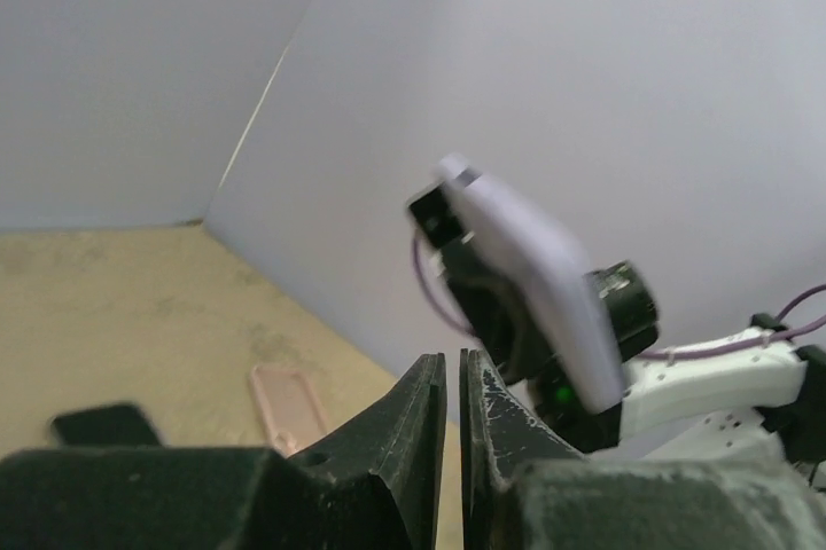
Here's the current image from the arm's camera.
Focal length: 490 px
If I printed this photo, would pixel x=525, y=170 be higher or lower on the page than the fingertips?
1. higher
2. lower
1. higher
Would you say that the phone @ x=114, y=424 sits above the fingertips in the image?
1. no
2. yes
1. no
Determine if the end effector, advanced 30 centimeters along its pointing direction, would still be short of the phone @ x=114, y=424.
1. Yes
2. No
2. No
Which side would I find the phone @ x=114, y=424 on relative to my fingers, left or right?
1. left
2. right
1. left
